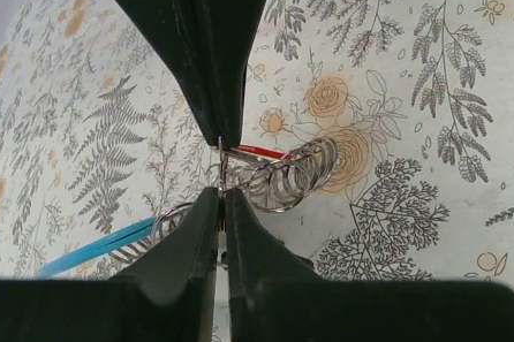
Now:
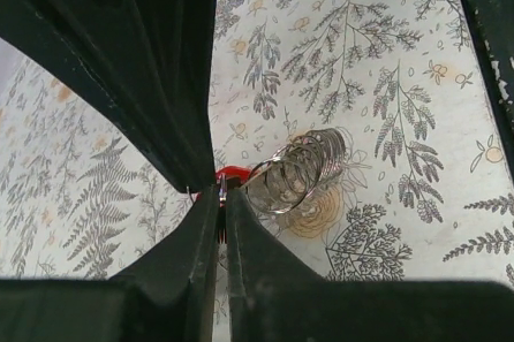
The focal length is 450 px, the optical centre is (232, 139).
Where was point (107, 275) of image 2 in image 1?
[113, 221]
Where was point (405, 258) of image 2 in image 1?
[440, 220]
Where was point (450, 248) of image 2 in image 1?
[495, 211]
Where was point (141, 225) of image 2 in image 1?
[149, 170]
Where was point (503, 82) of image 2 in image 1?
out of view
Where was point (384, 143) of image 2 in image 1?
[423, 90]
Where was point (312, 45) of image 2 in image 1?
out of view
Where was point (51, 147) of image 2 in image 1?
[57, 86]
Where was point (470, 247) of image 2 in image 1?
out of view
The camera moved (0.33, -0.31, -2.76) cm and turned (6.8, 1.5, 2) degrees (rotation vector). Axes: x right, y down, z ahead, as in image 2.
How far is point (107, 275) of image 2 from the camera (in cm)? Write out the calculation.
In image 1: (113, 221)
Lens distortion: small
With the camera's turn undone = (113, 221) rotated by (-6.8, -1.5, -2) degrees = (101, 283)
Parallax in y = 283 - 275 = 8 px, too small to triangulate
Depth ≈ 36.4 cm
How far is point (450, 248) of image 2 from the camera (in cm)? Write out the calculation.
In image 1: (495, 211)
Lens distortion: small
With the camera's turn undone = (495, 211) rotated by (-6.8, -1.5, -2) degrees = (489, 256)
Parallax in x = 489 - 450 = 39 px
Pixels from centre = 489 - 232 = 257 px
Depth = (focal length * move right - pixels from centre * move ahead) / parallax = (450 * 0.33 - 257 * (-2.76)) / 39 = (148.5 - (-709.32)) / 39 = 857.82 / 39 = 22.0 cm
